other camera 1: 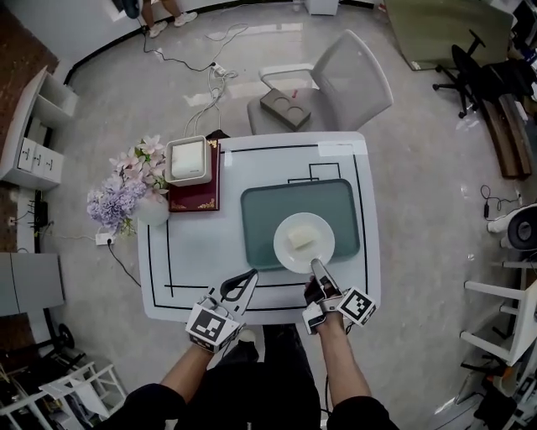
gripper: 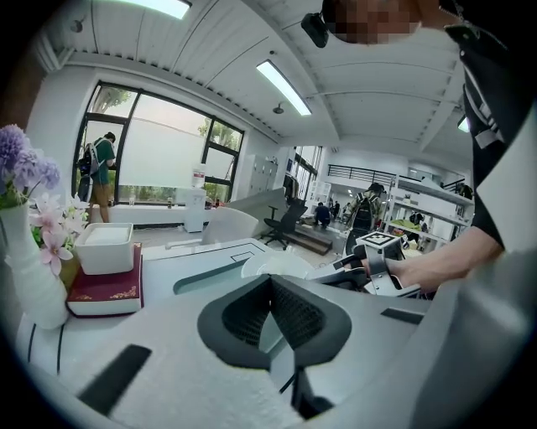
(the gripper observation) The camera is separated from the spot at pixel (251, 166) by 2.89 m.
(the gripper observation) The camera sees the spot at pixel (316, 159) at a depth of 5.14 m.
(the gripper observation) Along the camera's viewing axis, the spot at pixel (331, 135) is 2.77 m out.
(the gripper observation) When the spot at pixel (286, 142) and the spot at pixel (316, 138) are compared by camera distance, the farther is the spot at pixel (286, 142).
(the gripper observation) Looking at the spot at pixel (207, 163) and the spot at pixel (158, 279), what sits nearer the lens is the spot at pixel (158, 279).
